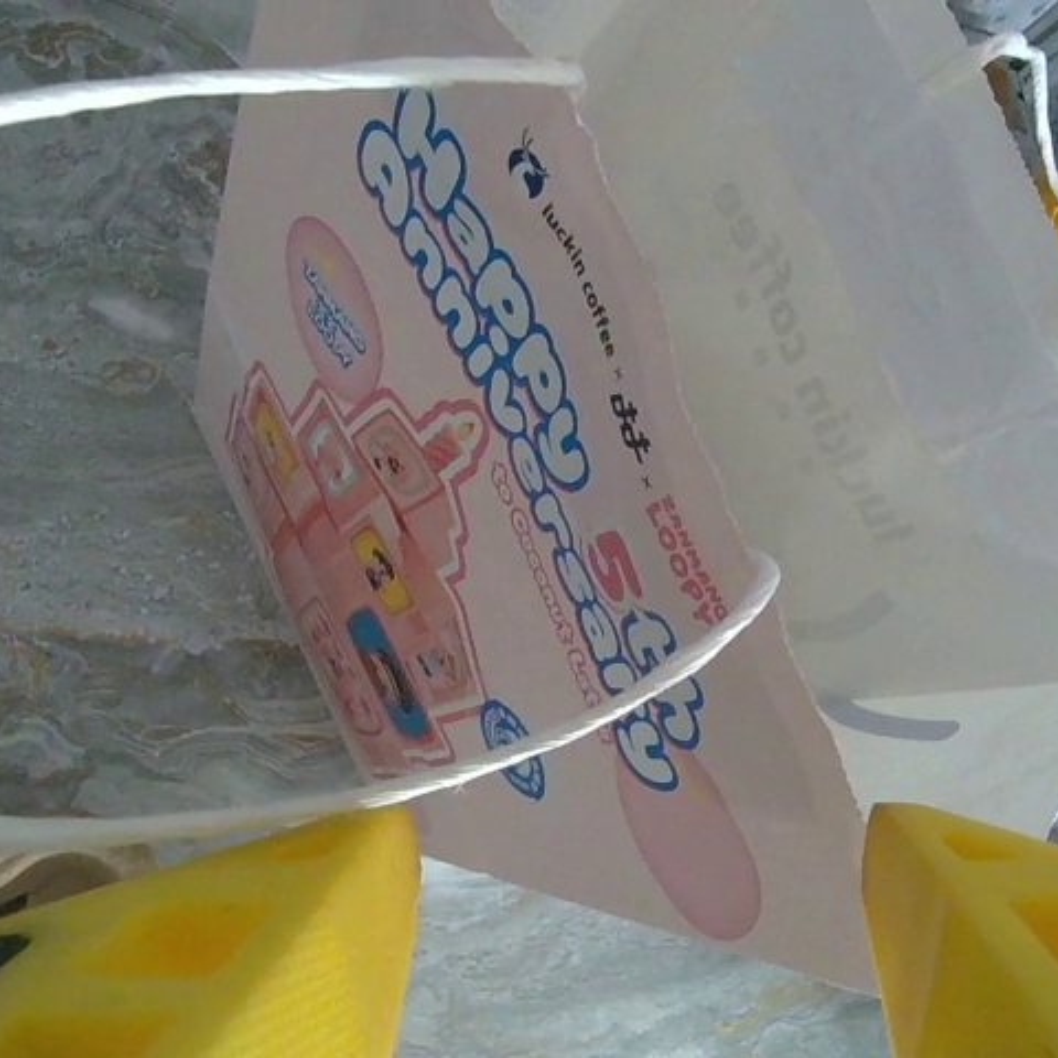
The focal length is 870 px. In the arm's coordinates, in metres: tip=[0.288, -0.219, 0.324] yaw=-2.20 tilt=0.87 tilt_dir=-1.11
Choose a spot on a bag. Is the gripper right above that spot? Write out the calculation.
Bag: pixel (457, 287)
Where the gripper would land: (282, 807)
Offset right in the picture ≈ -0.010 m (measured parallel to the ground, though from here the point appears right of the landing spot)
Offset up in the picture ≈ 0.098 m
Picture right, in the arm's axes = (cos(yaw), sin(yaw)) = (cos(-2.20), sin(-2.20)) = (-0.589, -0.808)
Picture up, in the arm's axes = (-sin(yaw), cos(yaw)) = (0.808, -0.589)
Move = offset right * picture right + offset up * picture up = -0.010 * (-0.589, -0.808) + 0.098 * (0.808, -0.589) = (0.085, -0.050) m
Target = tip + move = (0.288, -0.219) + (0.085, -0.050) = (0.373, -0.269) m
Distance to move = sqrt(0.085^2 + (-0.050)^2) = 0.099 m
Lined up (within 0.02 m)? 0.099 >= 0.02, so no
